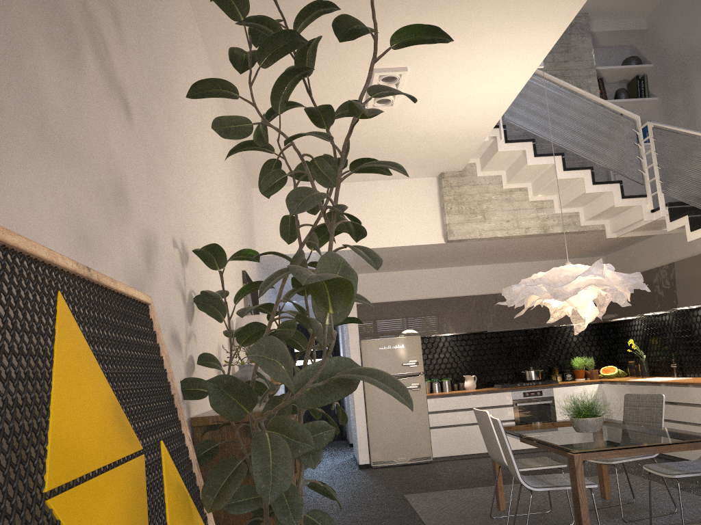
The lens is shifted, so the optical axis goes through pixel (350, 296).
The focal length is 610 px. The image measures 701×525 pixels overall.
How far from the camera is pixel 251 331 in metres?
2.80

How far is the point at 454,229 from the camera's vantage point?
7.08m

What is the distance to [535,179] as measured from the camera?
7047 mm

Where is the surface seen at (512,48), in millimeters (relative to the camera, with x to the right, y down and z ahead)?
(1181, -1809, 4422)

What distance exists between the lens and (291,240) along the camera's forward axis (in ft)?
8.09

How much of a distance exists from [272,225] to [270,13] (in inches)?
139

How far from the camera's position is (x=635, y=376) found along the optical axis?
834cm

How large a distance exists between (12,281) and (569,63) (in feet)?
25.4

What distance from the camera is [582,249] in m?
8.55

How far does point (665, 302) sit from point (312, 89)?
499 cm

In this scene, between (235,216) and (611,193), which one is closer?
(235,216)

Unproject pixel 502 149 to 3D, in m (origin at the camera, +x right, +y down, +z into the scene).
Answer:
(1.60, -1.54, 6.35)

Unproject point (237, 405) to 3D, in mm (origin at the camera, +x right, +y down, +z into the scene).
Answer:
(-301, 292, 1609)

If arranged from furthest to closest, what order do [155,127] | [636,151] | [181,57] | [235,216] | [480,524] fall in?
1. [636,151]
2. [235,216]
3. [480,524]
4. [181,57]
5. [155,127]

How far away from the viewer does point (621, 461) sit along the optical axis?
464 centimetres

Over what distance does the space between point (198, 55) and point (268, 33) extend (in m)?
1.53

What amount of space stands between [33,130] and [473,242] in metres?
6.42

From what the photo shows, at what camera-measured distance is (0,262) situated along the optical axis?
989 millimetres

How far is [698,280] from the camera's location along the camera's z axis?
6.55 meters

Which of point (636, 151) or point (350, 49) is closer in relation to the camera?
point (350, 49)

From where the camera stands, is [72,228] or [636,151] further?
[636,151]

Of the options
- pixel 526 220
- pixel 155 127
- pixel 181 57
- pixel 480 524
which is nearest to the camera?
pixel 155 127

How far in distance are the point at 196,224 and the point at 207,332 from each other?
1.95 ft
